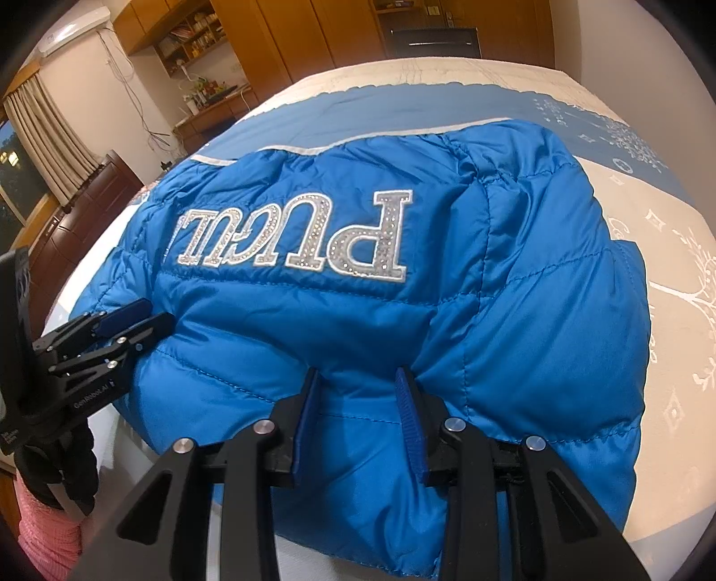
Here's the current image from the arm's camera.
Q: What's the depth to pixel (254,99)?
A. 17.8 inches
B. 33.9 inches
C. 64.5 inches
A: C
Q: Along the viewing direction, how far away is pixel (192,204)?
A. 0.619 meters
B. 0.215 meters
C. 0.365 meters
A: B
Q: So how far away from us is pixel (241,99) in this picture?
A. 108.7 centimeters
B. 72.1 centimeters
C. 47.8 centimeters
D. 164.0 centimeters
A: D
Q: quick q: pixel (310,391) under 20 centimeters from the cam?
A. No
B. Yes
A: B
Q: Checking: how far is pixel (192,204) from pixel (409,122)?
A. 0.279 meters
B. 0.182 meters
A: A
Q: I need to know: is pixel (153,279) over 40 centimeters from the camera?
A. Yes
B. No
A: B
